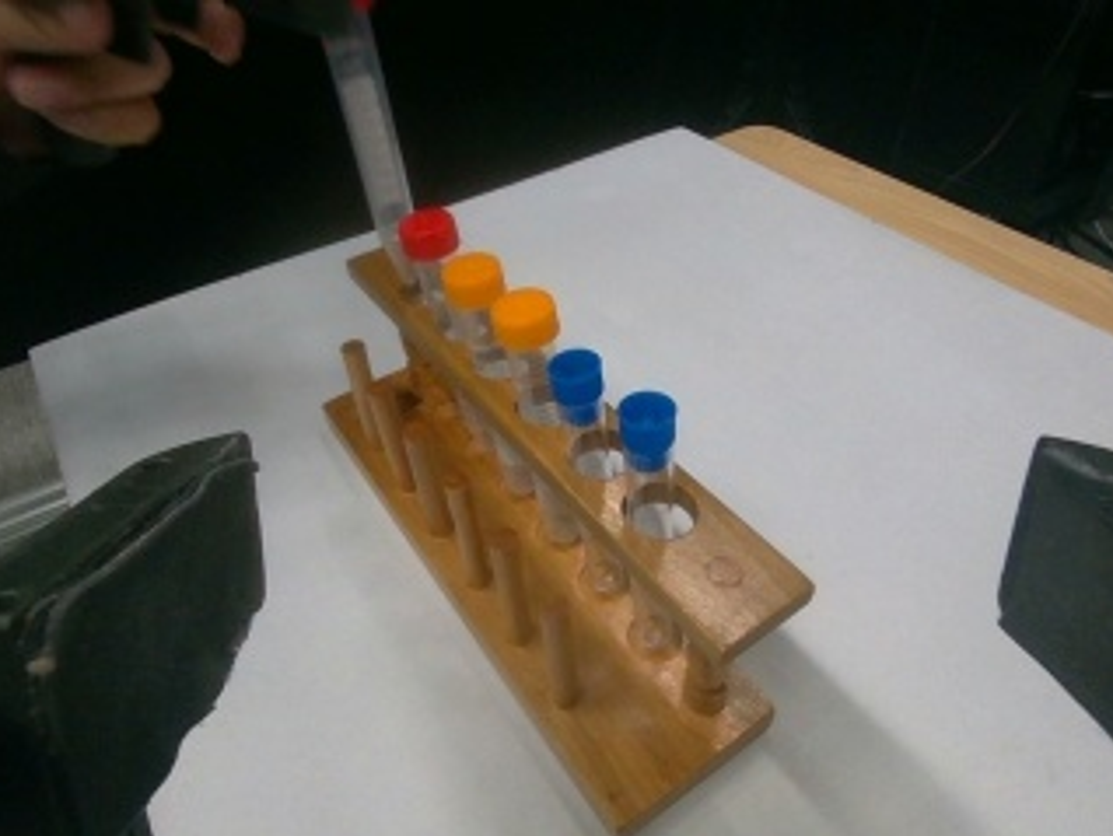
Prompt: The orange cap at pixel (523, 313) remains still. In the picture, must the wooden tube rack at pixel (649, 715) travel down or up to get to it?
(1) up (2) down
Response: (1)

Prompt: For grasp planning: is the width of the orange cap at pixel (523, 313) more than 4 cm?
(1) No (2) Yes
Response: (1)

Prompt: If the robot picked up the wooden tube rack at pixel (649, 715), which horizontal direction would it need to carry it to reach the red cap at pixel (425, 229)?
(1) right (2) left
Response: (2)

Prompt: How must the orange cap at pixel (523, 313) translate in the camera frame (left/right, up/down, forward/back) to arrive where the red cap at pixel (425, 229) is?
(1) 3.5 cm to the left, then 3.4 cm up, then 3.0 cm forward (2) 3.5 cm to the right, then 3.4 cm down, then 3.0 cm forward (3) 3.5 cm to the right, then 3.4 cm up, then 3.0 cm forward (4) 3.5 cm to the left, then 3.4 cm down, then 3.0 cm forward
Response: (1)

